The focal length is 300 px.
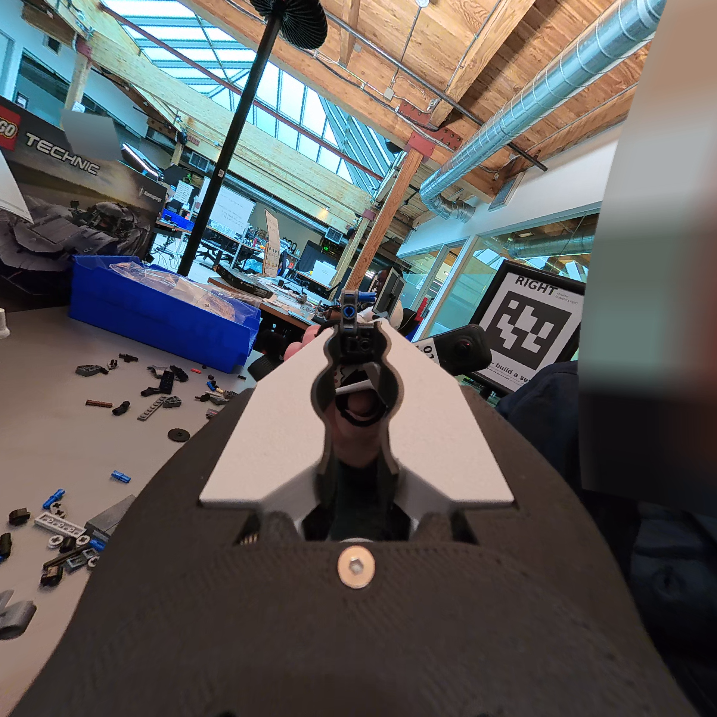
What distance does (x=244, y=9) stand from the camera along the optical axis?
3.31 meters

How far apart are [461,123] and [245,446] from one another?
471.4 centimetres

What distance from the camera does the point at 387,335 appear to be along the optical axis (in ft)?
0.39

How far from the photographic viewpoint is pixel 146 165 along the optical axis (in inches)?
98.85

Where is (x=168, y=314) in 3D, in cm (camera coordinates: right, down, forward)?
(-32.5, -7.5, 51.3)

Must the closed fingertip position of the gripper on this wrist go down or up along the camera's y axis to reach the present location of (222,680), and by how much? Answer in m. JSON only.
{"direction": "down", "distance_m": 0.057}

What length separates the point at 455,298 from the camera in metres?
4.80

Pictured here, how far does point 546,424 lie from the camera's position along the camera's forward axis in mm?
370

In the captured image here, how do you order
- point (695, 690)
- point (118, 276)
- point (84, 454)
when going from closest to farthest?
point (695, 690) < point (84, 454) < point (118, 276)

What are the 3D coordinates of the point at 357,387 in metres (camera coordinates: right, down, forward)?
(-0.001, 0.020, 0.208)

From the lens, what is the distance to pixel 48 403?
31.7 cm

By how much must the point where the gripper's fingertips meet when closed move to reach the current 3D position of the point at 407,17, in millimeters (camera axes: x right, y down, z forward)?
(460, -3201, 2688)

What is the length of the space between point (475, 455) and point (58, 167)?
608 millimetres

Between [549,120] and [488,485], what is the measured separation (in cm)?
421.4

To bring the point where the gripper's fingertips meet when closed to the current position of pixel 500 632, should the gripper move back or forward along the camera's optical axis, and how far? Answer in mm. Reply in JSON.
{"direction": "back", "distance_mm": 109}

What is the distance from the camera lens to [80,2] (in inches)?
178.62

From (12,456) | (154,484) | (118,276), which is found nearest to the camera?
(154,484)

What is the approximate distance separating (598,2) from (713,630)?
3.52m

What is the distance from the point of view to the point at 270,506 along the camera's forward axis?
6.3 centimetres

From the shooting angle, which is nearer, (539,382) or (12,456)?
(12,456)

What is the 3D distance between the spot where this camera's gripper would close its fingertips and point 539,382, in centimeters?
36.8

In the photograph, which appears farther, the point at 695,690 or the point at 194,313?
the point at 194,313

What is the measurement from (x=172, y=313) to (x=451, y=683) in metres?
0.59

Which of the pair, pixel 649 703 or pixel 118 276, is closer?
pixel 649 703

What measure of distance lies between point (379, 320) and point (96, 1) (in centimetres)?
818.3

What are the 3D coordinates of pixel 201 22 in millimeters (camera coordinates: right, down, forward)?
(-2328, -4968, 4449)

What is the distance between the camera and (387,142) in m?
4.31
